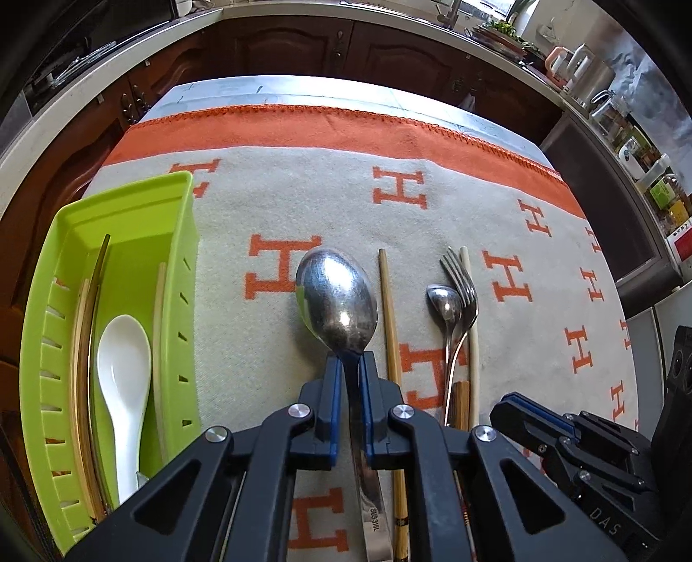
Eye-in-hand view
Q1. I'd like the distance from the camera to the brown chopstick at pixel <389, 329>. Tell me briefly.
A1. Looks like 14.9 cm.

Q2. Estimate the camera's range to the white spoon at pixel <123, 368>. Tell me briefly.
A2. The camera is 10.5 cm from the white spoon at pixel <123, 368>.

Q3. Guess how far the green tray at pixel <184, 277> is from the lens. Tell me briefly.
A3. Around 11.8 cm.

